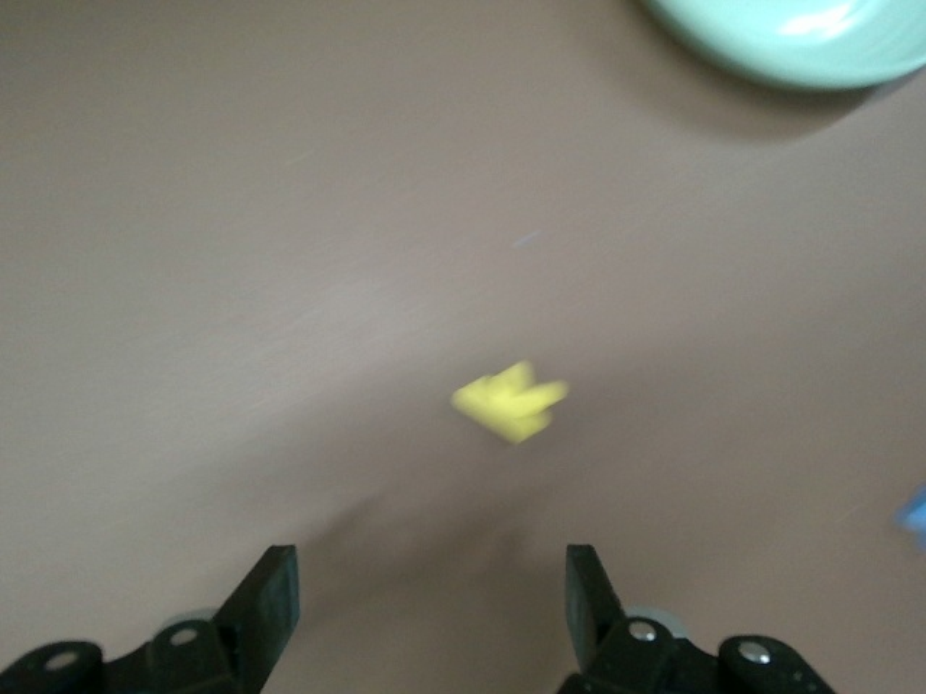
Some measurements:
**Sideways distance, fingertips to the pale green plate at column 812, row 36, in metres? Number only. Use signs: + is right.**
+0.168

**vertical offset of the pale green plate at column 812, row 36 from the tool axis in the gripper frame, in metres? Number only. Use signs: + is down.**
-0.198

**Along the gripper's pointing direction, how far is the fingertip plane from the pale green plate at column 812, row 36, in metres? Number only.**
0.108

